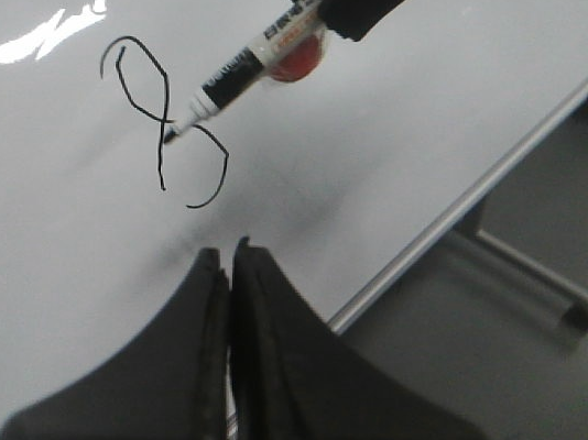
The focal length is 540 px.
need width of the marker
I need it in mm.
14 millimetres

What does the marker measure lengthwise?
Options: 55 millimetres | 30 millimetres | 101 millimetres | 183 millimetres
101 millimetres

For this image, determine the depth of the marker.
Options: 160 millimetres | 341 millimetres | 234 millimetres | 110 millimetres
234 millimetres

